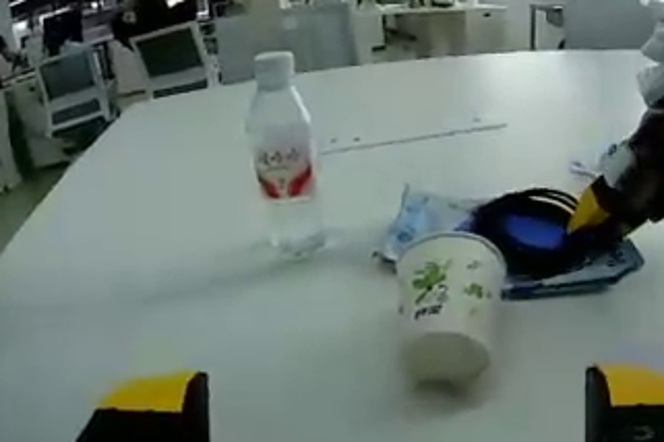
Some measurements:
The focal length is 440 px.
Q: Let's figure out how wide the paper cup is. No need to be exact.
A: To grasp the paper cup, the gripper must open about 57 mm.
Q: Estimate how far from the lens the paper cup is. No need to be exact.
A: From the viewpoint of this photo, the paper cup is 256 mm away.
